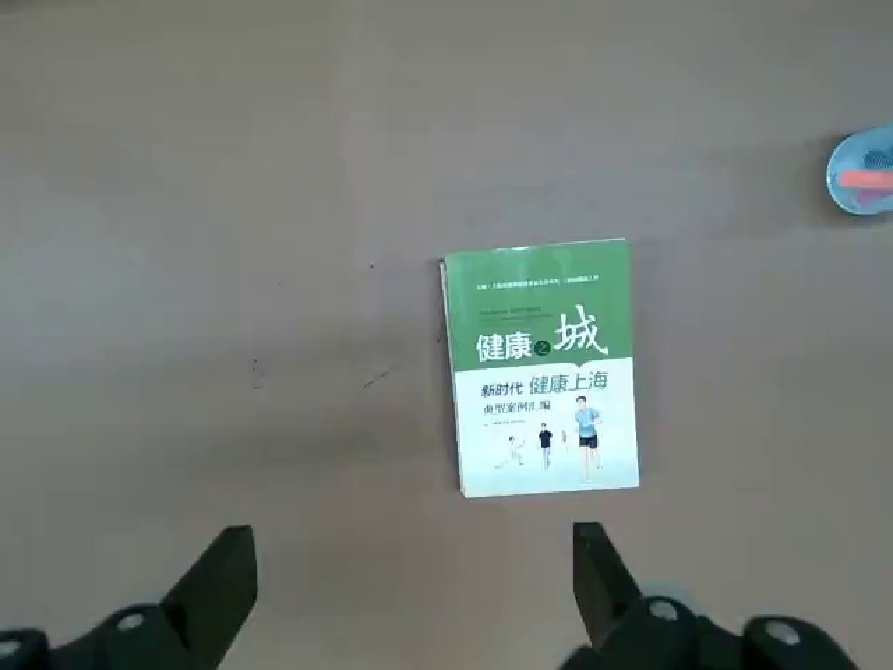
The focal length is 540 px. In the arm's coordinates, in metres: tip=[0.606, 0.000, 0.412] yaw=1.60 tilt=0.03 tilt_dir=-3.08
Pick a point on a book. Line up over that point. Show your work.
Book: at (537, 314)
Where the gripper would land: (441, 356)
Gap right in the picture ≈ 0.091 m
Gap up in the picture ≈ 0.044 m
Picture right, in the arm's axes = (cos(yaw), sin(yaw)) = (cos(1.60), sin(1.60)) = (-0.029, 1.000)
Picture up, in the arm's axes = (-sin(yaw), cos(yaw)) = (-1.000, -0.029)
Move = gap right × picture right + gap up × picture up = 0.091 × (-0.029, 1.000) + 0.044 × (-1.000, -0.029) = (-0.047, 0.090) m
Goal = tip + move = (0.606, 0.000) + (-0.047, 0.090) = (0.559, 0.090) m
Length of the move = √((-0.047)² + 0.090²) = 0.102 m
Lined up before moving (within 0.02 m)? 0.102 ≥ 0.02, so no
